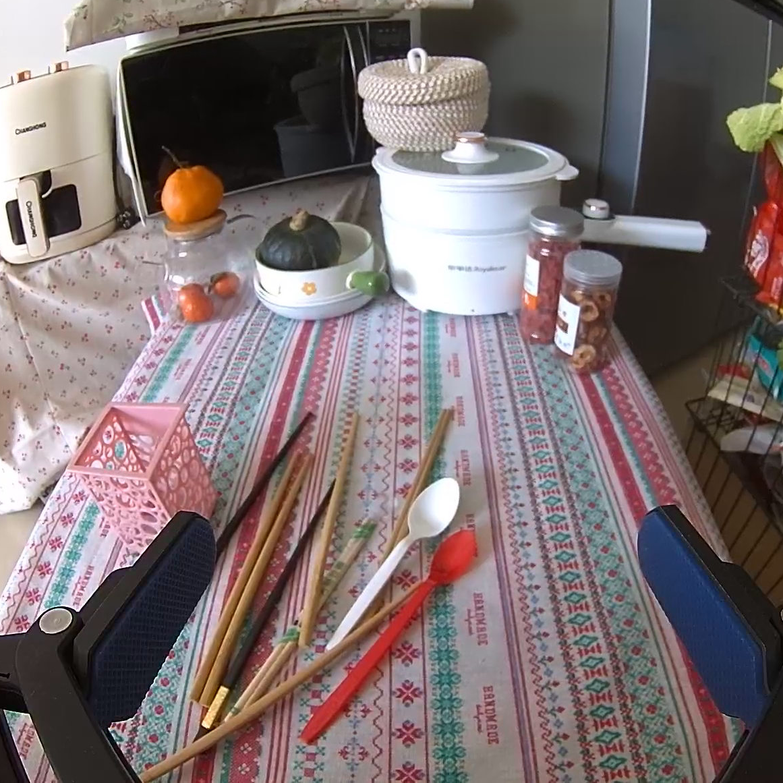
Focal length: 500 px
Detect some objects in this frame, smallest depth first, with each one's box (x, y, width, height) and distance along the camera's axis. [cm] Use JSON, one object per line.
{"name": "wooden chopstick", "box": [140, 589, 275, 194], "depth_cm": 23.2}
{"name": "wooden chopstick", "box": [190, 453, 111, 252], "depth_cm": 24.2}
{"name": "black chopstick", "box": [196, 480, 139, 259], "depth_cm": 26.2}
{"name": "wooden chopstick", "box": [202, 453, 111, 253], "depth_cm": 27.4}
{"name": "wooden chopstick", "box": [299, 412, 60, 236], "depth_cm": 29.3}
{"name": "red plastic spoon", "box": [300, 529, 176, 214], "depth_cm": 33.6}
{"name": "pink pen holder", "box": [67, 403, 150, 149], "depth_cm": 37.1}
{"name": "white plastic spoon", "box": [326, 477, 134, 174], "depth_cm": 37.3}
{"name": "glass jar", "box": [554, 250, 68, 124], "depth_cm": 47.4}
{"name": "glass jar", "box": [519, 206, 64, 138], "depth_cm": 49.0}
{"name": "woven basket", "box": [358, 49, 132, 103], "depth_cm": 53.5}
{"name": "white bowl", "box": [256, 222, 132, 84], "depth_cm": 57.1}
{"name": "dark green pumpkin", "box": [256, 210, 85, 61], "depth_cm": 57.9}
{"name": "white bowl", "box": [252, 248, 133, 72], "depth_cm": 59.9}
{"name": "orange fruit", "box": [177, 283, 37, 40], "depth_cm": 60.5}
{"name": "glass jar", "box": [165, 210, 81, 114], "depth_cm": 63.4}

